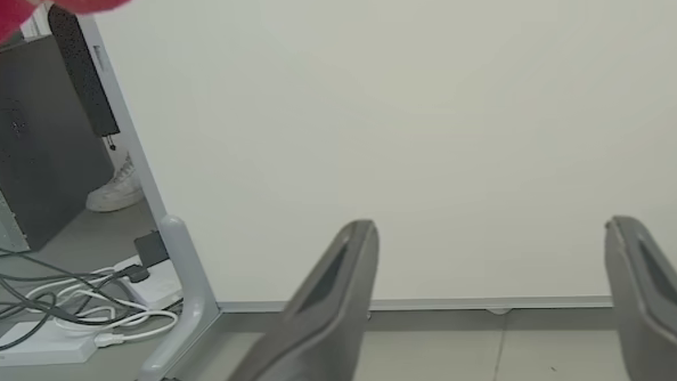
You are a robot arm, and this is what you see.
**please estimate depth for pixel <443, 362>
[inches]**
32.5

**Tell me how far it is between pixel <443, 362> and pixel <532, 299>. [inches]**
6.2

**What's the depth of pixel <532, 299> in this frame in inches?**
31.4

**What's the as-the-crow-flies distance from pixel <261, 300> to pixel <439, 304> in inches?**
11.2

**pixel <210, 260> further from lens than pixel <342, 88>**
yes

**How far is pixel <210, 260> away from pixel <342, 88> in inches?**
14.6

